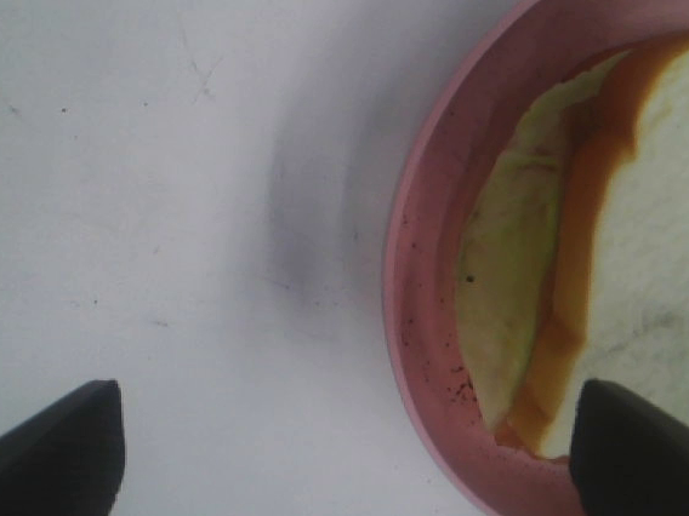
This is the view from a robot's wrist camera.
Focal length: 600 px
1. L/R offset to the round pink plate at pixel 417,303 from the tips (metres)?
From here, 0.026 m to the right.
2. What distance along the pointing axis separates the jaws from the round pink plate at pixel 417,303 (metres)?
0.096 m ahead.
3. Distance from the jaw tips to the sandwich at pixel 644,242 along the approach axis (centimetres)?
Roughly 6.7 cm ahead of the tips.
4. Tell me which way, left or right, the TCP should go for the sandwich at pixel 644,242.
Right.
